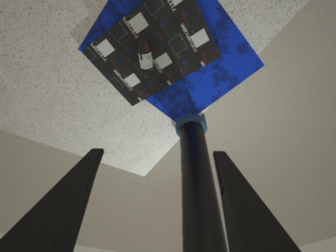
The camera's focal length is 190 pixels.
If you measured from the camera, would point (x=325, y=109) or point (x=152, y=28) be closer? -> Point (x=152, y=28) is in front.
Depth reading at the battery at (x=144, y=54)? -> The depth is 0.36 m.
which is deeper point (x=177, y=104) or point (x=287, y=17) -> I'd go with point (x=177, y=104).
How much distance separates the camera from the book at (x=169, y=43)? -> Roughly 0.37 m.
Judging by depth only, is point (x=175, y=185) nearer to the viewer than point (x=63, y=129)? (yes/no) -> no
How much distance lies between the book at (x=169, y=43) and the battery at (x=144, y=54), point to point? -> 0.06 m or so.
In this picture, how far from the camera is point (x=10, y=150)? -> Depth: 1.79 m.
